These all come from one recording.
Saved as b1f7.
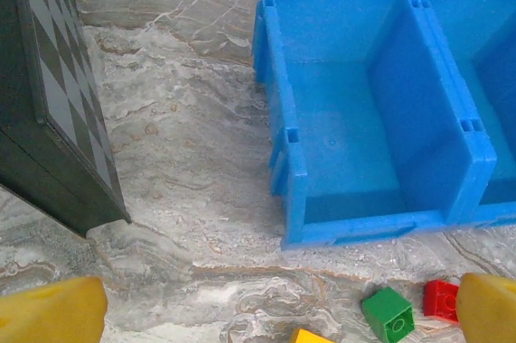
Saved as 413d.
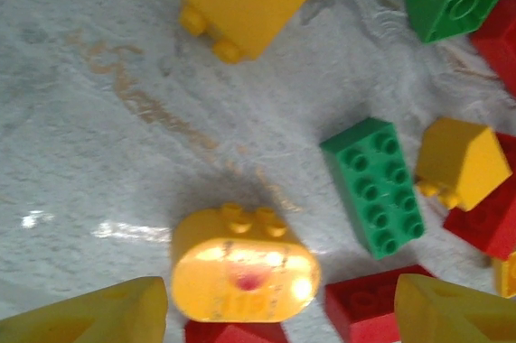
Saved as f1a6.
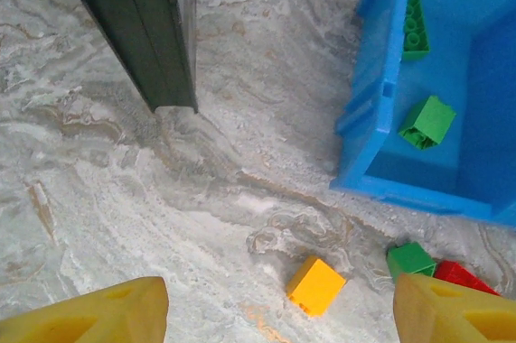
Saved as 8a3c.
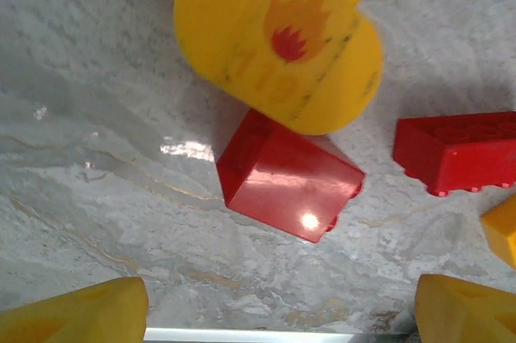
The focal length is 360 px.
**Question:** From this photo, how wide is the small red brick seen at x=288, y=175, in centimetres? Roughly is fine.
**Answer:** 3 cm

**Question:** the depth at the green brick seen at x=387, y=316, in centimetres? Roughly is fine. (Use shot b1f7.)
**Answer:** 29 cm

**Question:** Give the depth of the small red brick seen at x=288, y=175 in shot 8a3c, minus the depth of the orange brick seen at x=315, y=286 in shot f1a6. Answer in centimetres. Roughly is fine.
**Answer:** -19 cm

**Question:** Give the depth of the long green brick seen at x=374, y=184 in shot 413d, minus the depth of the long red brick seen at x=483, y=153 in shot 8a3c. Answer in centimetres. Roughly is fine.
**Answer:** 3 cm

